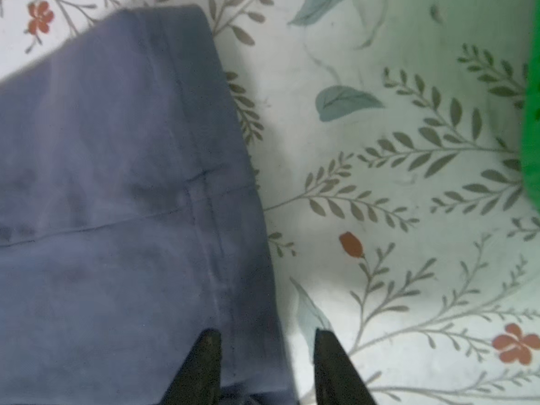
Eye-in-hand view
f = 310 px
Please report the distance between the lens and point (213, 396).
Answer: 9.1 cm
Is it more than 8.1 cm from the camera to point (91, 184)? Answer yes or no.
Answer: Yes
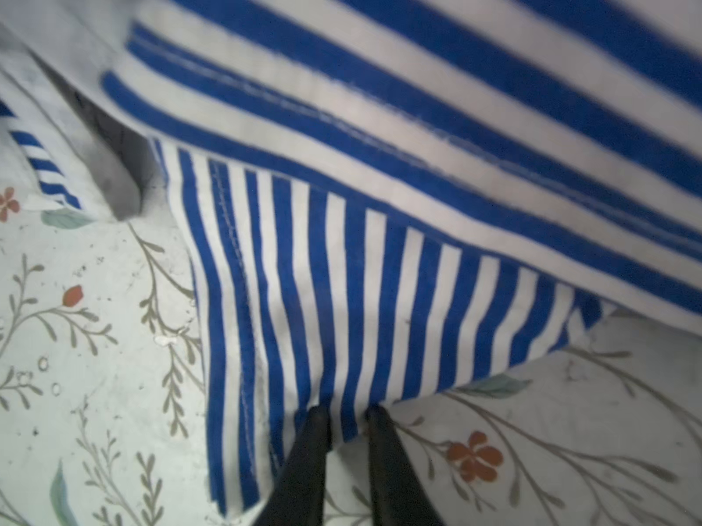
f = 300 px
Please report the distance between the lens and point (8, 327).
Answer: 12.9 cm
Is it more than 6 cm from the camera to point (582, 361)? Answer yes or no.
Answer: Yes
